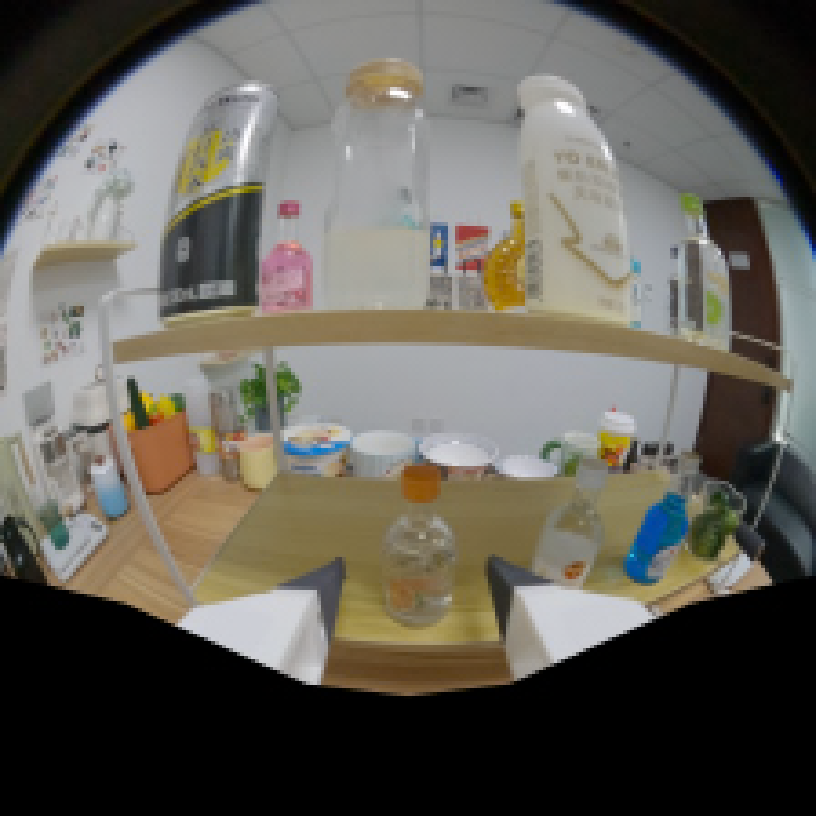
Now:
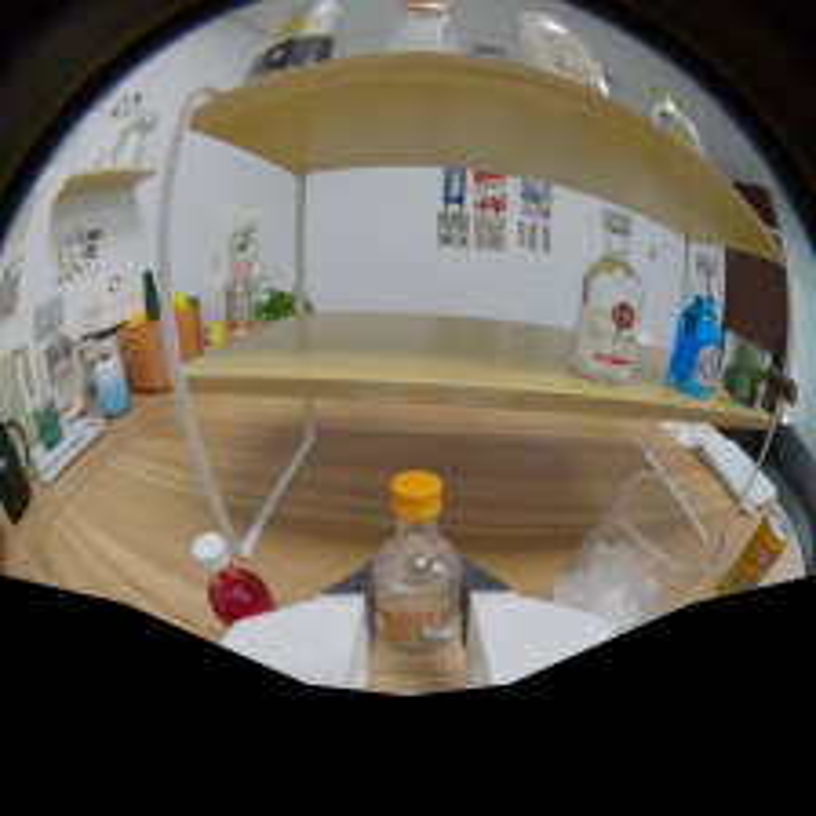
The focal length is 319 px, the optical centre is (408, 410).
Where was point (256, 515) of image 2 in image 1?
hidden
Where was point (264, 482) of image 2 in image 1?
hidden
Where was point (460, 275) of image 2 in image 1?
hidden
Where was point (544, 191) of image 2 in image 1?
hidden
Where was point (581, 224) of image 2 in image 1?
hidden
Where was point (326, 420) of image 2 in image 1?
hidden
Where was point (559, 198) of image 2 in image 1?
hidden
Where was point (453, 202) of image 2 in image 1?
[436, 264]
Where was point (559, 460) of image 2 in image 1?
hidden
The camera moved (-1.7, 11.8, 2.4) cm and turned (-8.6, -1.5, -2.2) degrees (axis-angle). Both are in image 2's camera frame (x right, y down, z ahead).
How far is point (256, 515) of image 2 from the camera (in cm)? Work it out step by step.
In image 1: hidden, so can't triangulate
Depth ≈ 26.1 cm
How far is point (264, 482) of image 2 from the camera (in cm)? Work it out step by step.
In image 1: hidden, so can't triangulate
Depth ≈ 30.6 cm
